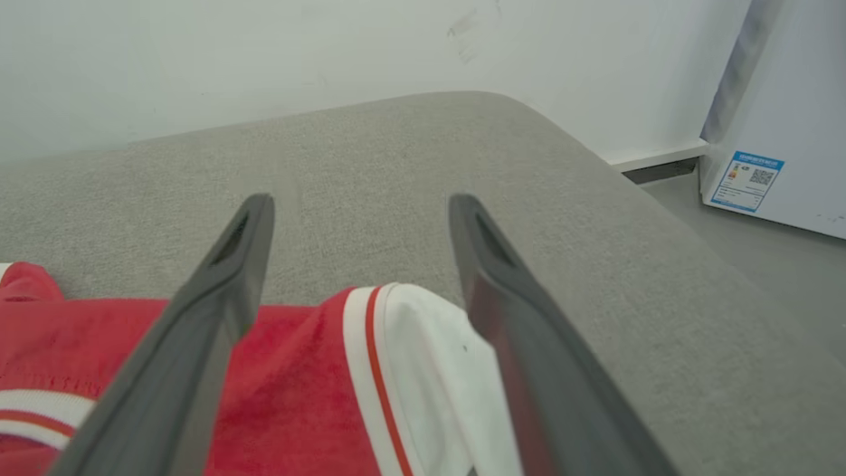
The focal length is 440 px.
<question>What's nearer the camera in this picture, the white appliance at 803,86 or the small blue-and-white sticker at 746,179? Answer in a sentence.</question>
<answer>The white appliance is nearer the lens.</answer>
<question>For a 200 mm opening, is the small blue-and-white sticker at 746,179 narrow enough? Answer yes or no.</question>
<answer>Yes.</answer>
<question>Tell me how far it is between the white appliance at 803,86 and the small blue-and-white sticker at 746,179. (in mm) Tell me briefly.</question>
<answer>Around 182 mm.</answer>
